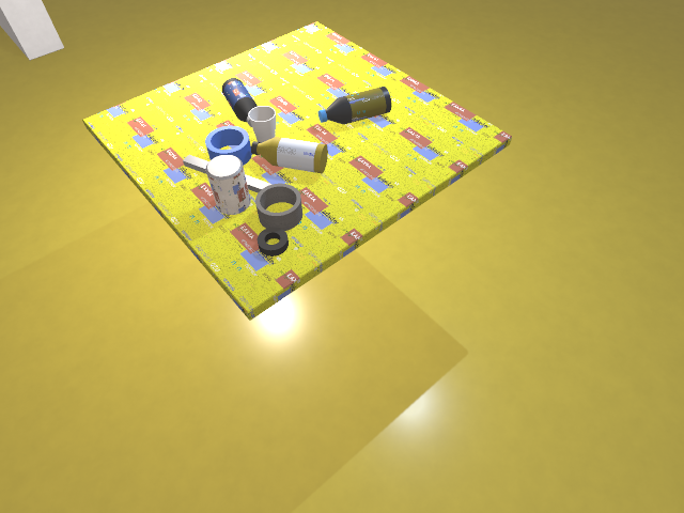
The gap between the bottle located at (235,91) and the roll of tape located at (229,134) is 39 mm.
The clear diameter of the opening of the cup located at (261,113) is 59 mm.
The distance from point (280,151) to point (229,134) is 164 mm.
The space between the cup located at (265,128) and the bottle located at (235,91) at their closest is 21 mm.
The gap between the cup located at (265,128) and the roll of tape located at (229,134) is 17 mm.
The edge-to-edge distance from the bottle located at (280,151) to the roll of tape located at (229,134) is 12 mm.
